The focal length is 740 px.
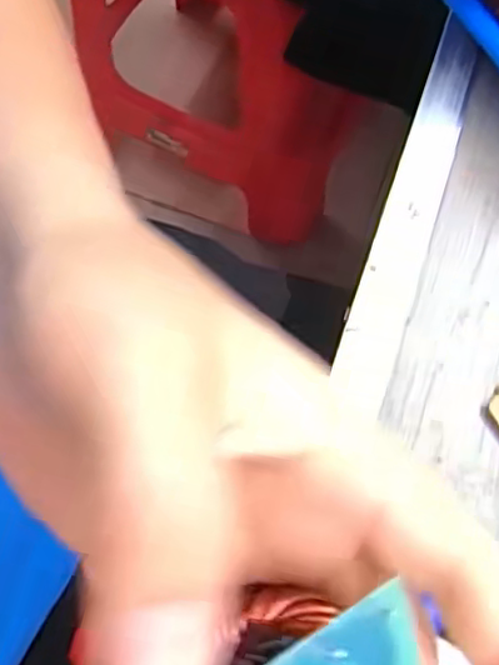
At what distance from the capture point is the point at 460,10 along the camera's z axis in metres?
0.282

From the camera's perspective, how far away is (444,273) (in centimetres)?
27.2

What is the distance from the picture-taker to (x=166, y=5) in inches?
48.28

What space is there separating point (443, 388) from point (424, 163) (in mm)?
91

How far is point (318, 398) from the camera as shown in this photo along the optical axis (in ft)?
0.485

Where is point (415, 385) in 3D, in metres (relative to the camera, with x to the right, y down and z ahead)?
(0.057, 0.017, 0.253)

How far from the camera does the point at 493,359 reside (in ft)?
0.852

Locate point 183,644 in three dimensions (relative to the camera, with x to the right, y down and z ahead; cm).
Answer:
(-0.9, 4.2, 10.9)

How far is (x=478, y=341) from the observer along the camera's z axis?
262mm

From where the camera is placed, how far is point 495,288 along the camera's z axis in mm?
271

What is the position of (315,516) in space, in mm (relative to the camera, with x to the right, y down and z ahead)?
(13, 34, 145)

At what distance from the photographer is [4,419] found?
160 millimetres

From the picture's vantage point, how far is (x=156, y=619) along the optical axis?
0.108 meters
